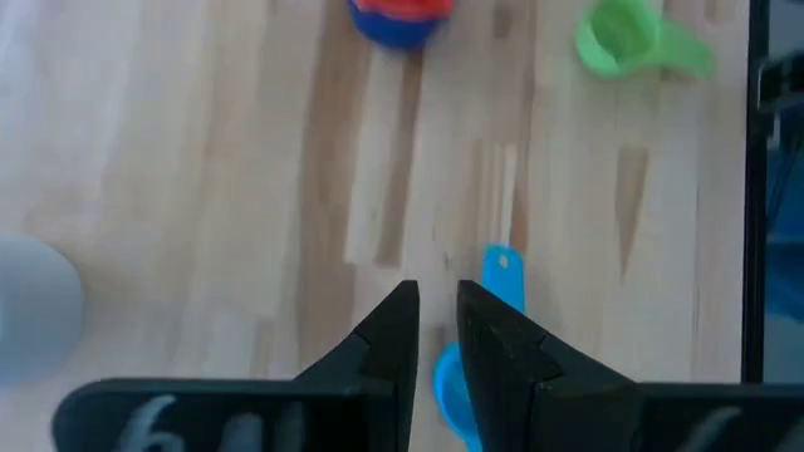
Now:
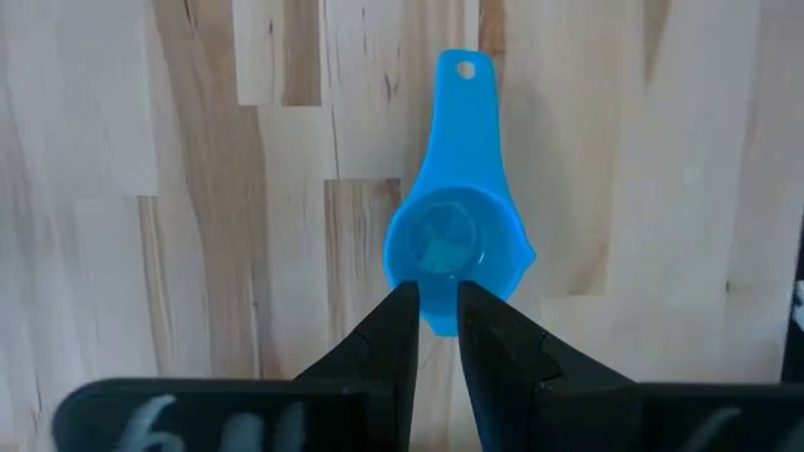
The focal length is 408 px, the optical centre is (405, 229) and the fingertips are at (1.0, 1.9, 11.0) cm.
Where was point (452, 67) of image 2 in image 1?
[496, 259]
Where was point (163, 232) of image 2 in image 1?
[271, 345]
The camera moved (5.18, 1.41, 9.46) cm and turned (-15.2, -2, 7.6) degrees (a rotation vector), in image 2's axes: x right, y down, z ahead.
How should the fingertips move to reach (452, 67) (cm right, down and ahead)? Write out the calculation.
Match in image 1: (496, 259)
Lens distortion: small
Corrected for the turn = (496, 259) rotated by (15.2, 2, -7.6) degrees = (509, 136)
Disparity in y = 136 - 67 = 69 px
Pixels from centre = 136 - 229 = -93 px
Depth = (focal length * move down - pixels from centre * move ahead) / disparity = (408 * 1.41 - (-93) * 9.46) / 69 = (575.28 - (-879.78)) / 69 = 1455.06 / 69 = 21.1 cm
Right of the camera = (x - centre x) * depth / focal length = (452 - 405) * 21.1 / 408 = 2.4 cm
Down from the camera = (y - centre y) * depth / focal length = (67 - 229) * 21.1 / 408 = -8.4 cm
Offset = (right, down, depth) - fingertips = (2.4, -8.4, 21.1) - (1.0, 1.9, 11.0) = (1.4, -10.3, 10.1) cm
Between the fingers? no
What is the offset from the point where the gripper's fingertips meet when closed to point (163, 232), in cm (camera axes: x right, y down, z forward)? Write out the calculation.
Match in image 1: (271, 345)
Lens distortion: small
Corrected for the turn = (271, 345) rotated by (15.2, 2, -7.6) degrees = (301, 248)
Disparity in x = 301 - 163 = 138 px
Pixels from centre = 301 - 405 = -104 px
Depth = (focal length * move right - pixels from centre * move ahead) / disparity = (408 * 5.18 - (-104) * 9.46) / 138 = (2113.44 - (-983.84)) / 138 = 3097.28 / 138 = 22.4 cm
Right of the camera = (x - centre x) * depth / focal length = (163 - 405) * 22.4 / 408 = -13.3 cm
Down from the camera = (y - centre y) * depth / focal length = (232 - 229) * 22.4 / 408 = 0.2 cm
Offset = (right, down, depth) - fingertips = (-13.3, 0.2, 22.4) - (1.0, 1.9, 11.0) = (-14.3, -1.7, 11.4) cm
Between the fingers? no
